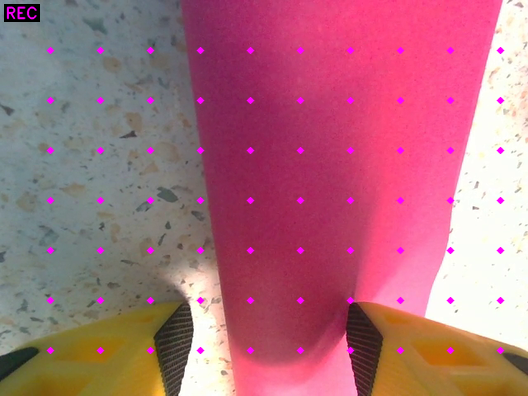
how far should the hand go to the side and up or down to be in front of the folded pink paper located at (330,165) right 1.6 centimeters and up 4.2 centimeters
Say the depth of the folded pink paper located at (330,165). around 8.4 centimeters
